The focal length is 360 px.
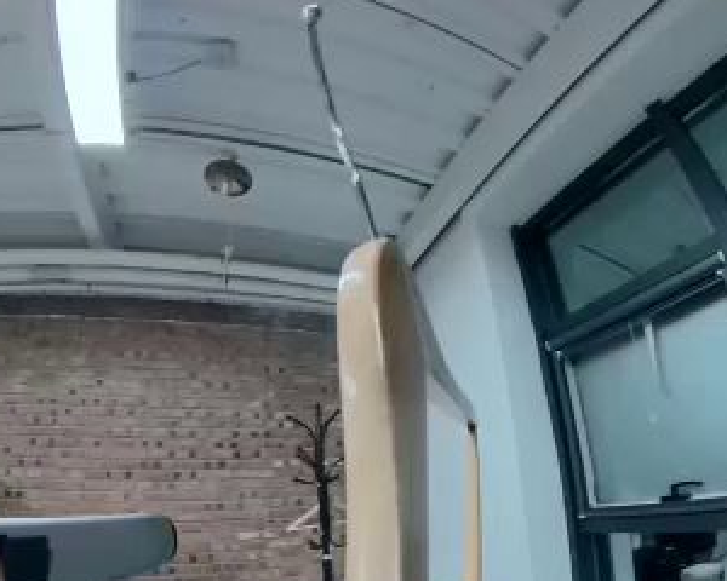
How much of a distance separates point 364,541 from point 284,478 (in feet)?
7.029

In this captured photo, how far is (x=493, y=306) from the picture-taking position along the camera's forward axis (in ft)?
5.295

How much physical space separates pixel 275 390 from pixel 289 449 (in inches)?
14.60

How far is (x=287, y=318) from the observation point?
8.110 feet

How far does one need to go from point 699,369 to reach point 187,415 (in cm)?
242.4

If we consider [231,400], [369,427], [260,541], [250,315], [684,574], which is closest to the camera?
[369,427]

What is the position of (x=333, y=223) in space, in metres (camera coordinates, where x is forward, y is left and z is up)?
(2.394, 0.189, 0.419)

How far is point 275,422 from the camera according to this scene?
6.787ft

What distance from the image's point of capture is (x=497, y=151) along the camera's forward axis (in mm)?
1659

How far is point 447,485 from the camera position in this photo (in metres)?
1.646

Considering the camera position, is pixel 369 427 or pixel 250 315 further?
pixel 250 315

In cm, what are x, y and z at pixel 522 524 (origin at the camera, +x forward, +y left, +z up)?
(112.3, -61.5, -86.9)

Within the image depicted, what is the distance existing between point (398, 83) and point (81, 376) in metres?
2.209

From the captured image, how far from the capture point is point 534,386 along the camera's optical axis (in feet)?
4.791

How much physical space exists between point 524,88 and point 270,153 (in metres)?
1.202

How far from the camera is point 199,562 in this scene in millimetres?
1510

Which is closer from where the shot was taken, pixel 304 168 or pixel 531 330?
pixel 531 330

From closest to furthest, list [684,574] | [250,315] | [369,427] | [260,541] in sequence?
1. [369,427]
2. [684,574]
3. [260,541]
4. [250,315]

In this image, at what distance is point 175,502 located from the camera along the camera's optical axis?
5.413 ft

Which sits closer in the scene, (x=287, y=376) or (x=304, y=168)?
(x=304, y=168)

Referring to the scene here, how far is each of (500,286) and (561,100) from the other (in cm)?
84.6

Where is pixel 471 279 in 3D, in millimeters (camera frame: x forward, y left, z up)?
(1825, -532, 68)

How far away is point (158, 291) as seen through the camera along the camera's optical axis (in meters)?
2.168
